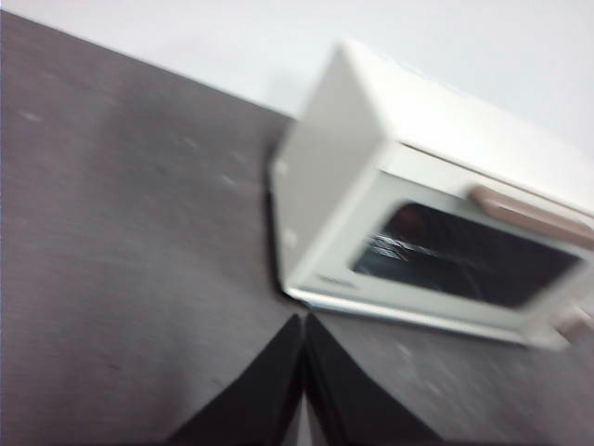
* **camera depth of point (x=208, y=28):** 64.3 centimeters.
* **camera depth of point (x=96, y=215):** 38.6 centimeters.
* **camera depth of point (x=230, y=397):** 7.8 centimeters.
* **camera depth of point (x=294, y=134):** 47.5 centimeters.
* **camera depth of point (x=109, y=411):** 27.1 centimeters.
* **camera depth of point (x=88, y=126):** 47.7 centimeters.
